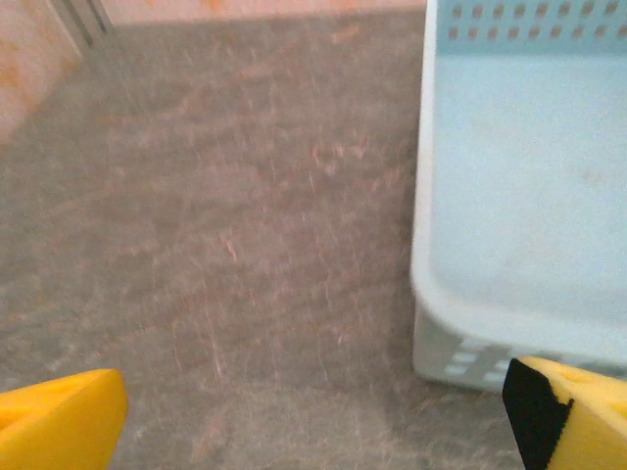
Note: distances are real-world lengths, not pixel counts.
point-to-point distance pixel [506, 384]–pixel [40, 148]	0.359 m
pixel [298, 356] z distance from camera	0.184 m
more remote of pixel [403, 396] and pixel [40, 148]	pixel [40, 148]
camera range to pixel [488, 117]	0.265 m
